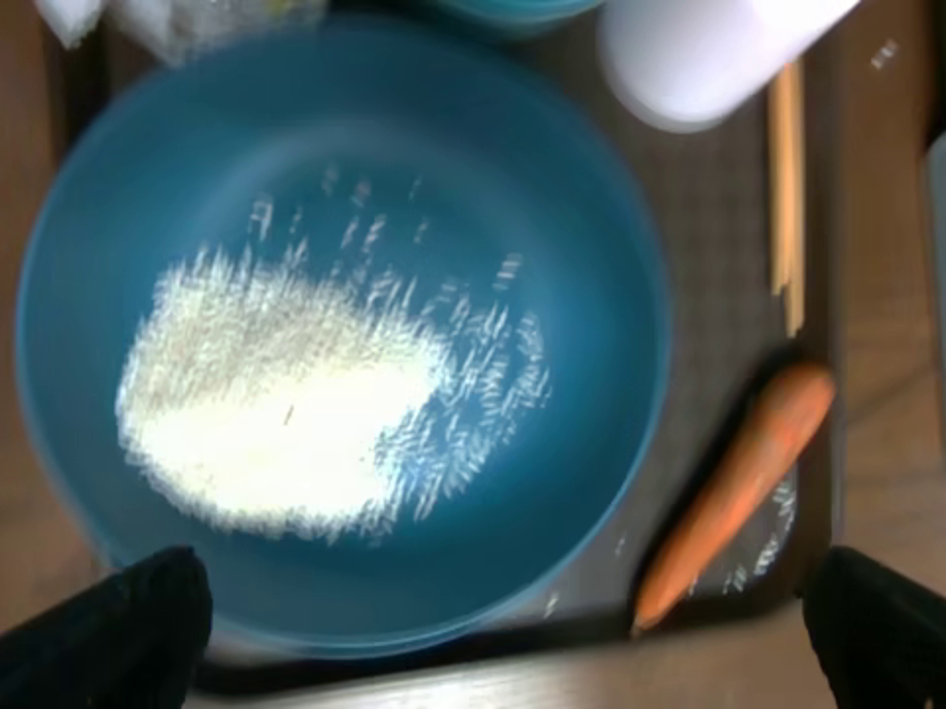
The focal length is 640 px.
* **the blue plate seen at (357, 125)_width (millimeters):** 203
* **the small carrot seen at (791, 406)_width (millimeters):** 20
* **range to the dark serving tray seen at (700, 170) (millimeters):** 273
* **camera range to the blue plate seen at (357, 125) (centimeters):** 23.2
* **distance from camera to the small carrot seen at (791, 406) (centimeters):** 26.1
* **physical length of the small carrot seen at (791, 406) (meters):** 0.131
